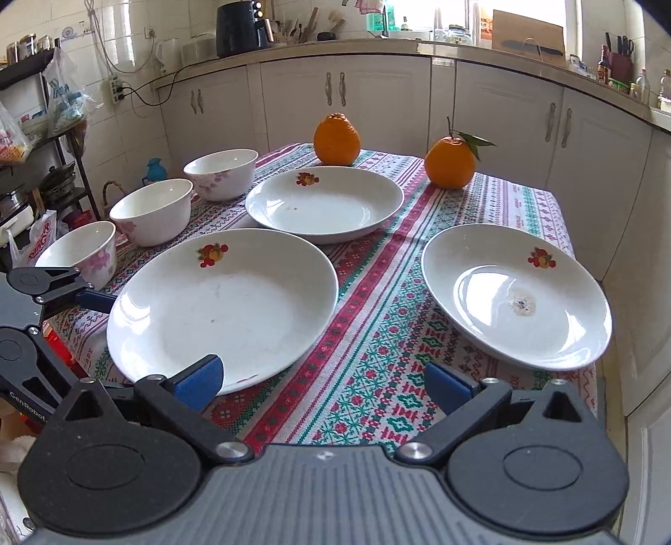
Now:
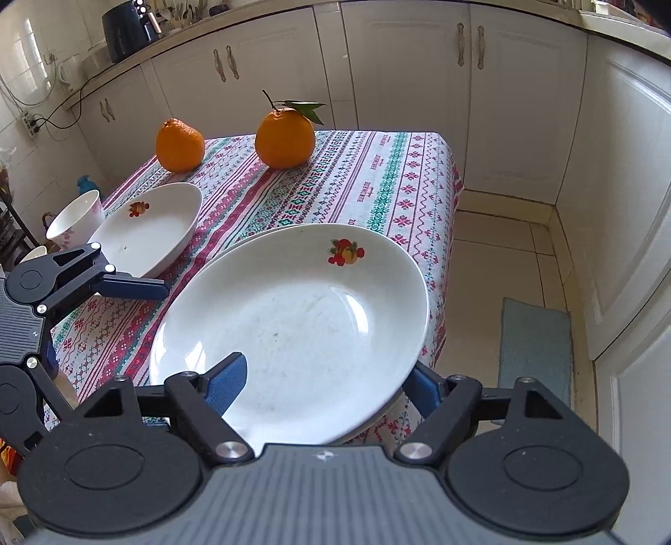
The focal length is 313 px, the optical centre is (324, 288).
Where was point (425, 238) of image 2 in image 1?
hidden
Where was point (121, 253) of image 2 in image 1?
[290, 213]
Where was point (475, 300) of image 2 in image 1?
hidden
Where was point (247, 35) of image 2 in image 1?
[363, 67]
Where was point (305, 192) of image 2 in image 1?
[472, 210]
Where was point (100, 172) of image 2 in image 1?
[169, 160]
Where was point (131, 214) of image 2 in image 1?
[298, 182]
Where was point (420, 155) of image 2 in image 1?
[547, 206]
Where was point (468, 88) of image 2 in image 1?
[549, 162]
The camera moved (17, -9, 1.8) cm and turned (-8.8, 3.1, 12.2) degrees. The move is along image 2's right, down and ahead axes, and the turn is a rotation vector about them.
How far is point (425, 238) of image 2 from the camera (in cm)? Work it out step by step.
In image 1: hidden, so can't triangulate
Depth ~ 27.1 cm
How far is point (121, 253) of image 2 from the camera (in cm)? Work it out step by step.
In image 1: (290, 213)
Lens distortion: too large to triangulate
Depth ~ 33.0 cm
